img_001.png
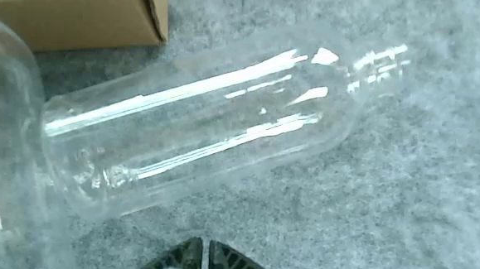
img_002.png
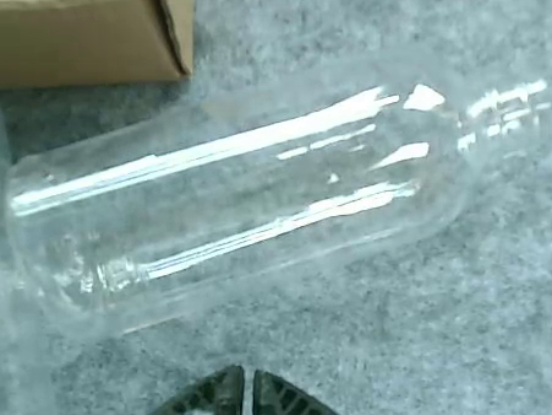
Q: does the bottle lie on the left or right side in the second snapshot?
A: left
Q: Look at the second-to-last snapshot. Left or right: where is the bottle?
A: left
